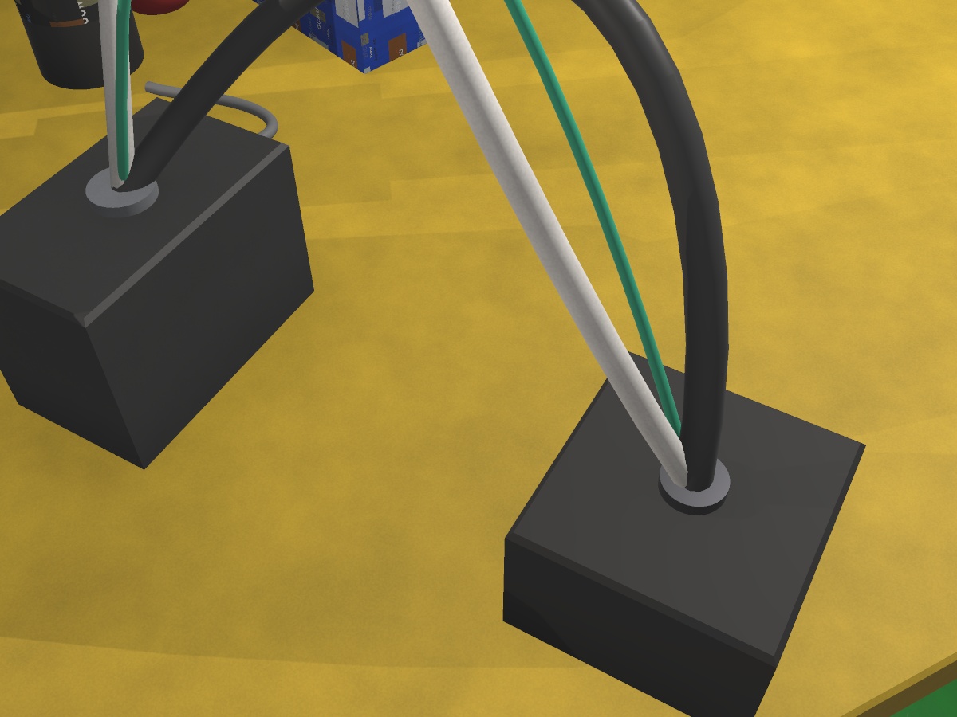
more distant of the point at x=920, y=420 / the point at x=356, y=15:
the point at x=356, y=15
range to the point at x=212, y=307:
42.4cm
measured depth of the point at x=312, y=236:
52.0cm
estimated 3D distance, the point at x=356, y=15 to the point at x=312, y=236:
14.7cm
spatial distance the point at x=212, y=307 to the point at x=920, y=420:
29.6cm
